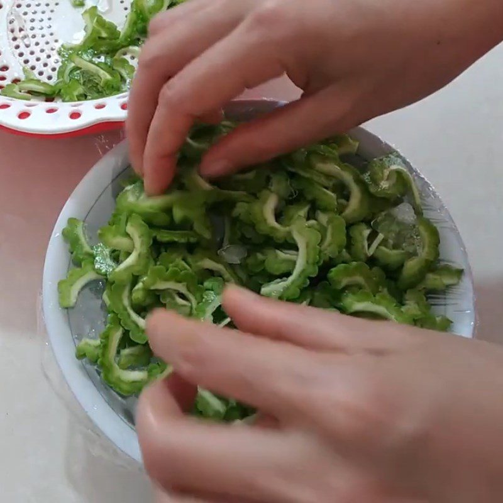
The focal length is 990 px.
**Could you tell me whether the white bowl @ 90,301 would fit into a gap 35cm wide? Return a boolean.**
true

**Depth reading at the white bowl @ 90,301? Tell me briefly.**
Depth: 52.1cm.

